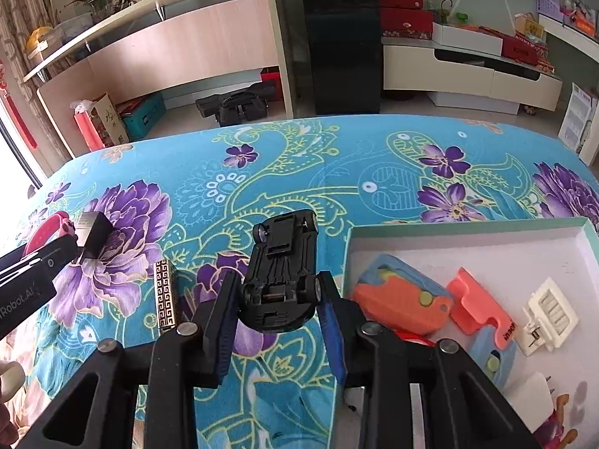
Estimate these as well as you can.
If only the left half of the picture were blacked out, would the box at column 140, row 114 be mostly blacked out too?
yes
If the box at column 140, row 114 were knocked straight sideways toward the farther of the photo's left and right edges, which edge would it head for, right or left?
right
